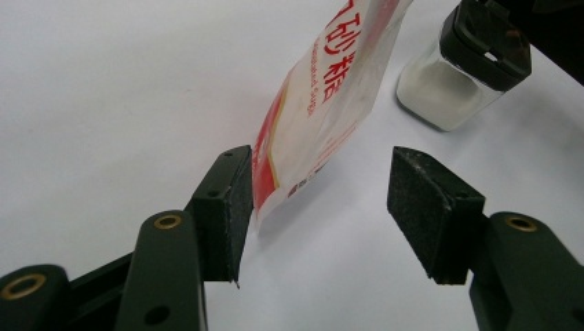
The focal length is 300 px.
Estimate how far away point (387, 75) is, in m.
0.320
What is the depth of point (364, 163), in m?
0.253
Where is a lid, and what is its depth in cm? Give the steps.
Pixel: (484, 44)
Edges: (447, 20), (529, 73)
Apparent size = √((529 − 447)² + (73 − 20)²) = 98 px
Physical size ≈ 7.8 cm
Depth = focal length × physical size / apparent size = 300 × 7.8 / 98 = 23.9 cm
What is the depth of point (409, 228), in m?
0.091
